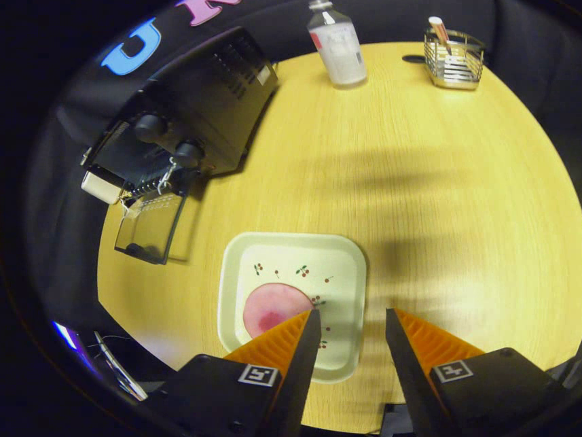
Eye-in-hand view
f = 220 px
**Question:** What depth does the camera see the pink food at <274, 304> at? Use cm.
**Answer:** 20.1 centimeters

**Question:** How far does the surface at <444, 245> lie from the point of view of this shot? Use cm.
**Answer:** 15.3 centimeters

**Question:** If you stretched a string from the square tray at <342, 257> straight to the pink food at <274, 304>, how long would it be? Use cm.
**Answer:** 8.5 centimeters

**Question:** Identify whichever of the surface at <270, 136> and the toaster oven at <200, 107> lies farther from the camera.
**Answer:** the surface at <270, 136>

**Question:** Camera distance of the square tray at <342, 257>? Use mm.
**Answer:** 190 millimeters

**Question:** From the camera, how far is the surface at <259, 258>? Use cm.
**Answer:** 23.1 centimeters

